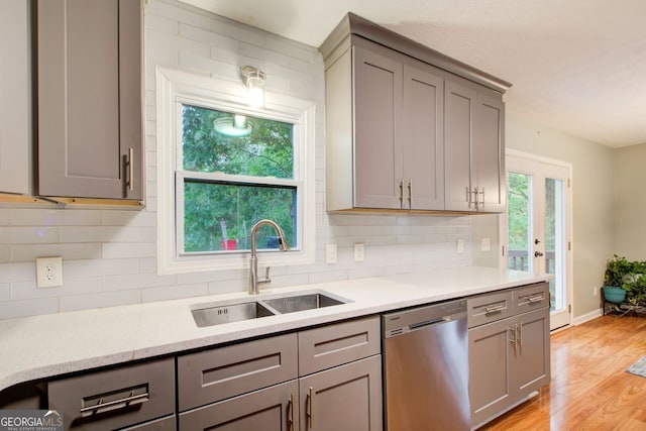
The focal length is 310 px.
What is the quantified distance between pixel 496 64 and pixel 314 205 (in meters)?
1.79

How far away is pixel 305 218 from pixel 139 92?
3.71 ft

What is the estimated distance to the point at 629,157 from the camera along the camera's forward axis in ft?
14.9

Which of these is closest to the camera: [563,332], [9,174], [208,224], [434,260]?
[9,174]

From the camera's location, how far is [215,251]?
176cm

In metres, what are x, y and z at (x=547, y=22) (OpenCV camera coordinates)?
(1.35, -1.16, 1.84)

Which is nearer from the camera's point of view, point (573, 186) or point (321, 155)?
point (321, 155)

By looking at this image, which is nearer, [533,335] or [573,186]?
[533,335]

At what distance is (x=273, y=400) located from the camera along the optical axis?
1.20 m

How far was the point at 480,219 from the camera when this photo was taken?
2967 millimetres

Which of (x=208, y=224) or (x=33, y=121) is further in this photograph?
(x=208, y=224)

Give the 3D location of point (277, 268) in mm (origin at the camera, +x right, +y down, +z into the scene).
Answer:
(-285, 332, 1901)

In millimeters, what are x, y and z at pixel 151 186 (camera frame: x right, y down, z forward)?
(-882, -151, 1579)

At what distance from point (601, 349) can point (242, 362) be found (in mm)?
3901

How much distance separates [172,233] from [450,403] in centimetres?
178

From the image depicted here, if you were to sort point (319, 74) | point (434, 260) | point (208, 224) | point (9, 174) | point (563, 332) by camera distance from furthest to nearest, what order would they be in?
point (563, 332) > point (434, 260) > point (319, 74) > point (208, 224) > point (9, 174)

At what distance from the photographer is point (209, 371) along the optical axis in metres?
1.10

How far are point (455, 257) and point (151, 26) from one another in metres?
2.74

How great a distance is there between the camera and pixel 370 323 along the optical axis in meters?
1.47

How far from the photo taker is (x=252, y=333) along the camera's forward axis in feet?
3.82

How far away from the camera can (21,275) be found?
4.30 feet

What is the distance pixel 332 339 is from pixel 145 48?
171 centimetres

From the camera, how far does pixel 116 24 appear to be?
1181mm
